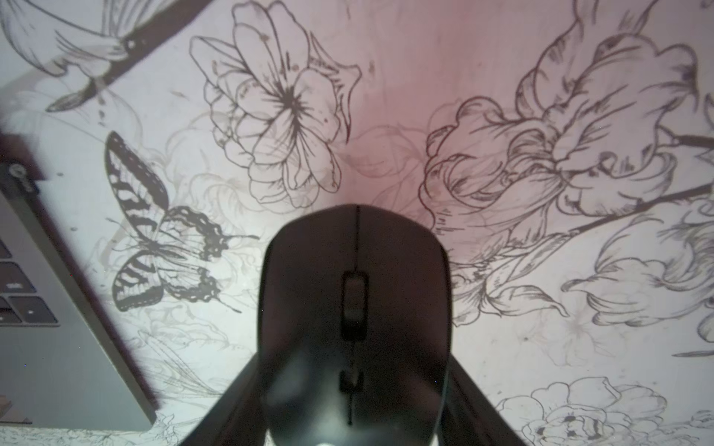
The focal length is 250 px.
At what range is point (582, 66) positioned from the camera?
7.8 cm

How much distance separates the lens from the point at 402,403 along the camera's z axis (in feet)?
0.22

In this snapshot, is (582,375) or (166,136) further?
(582,375)

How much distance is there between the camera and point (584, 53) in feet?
0.25

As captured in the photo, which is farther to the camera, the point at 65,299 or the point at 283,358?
the point at 65,299

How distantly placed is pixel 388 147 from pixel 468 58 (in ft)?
0.12

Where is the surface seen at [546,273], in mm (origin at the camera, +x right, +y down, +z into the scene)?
(87, 23, 111)

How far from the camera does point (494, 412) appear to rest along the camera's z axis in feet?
0.21

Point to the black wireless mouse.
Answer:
(353, 289)

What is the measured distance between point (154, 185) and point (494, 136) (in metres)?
0.13

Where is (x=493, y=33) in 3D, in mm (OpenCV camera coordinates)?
(43, -52, 76)

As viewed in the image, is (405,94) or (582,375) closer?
(405,94)

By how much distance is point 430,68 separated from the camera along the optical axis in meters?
0.08

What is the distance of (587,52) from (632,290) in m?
0.10

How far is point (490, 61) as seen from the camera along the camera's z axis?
79 mm

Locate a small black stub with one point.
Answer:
(19, 179)

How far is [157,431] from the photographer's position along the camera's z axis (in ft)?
0.60

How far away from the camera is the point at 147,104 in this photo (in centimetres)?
8.9

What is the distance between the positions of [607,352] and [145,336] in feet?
0.81
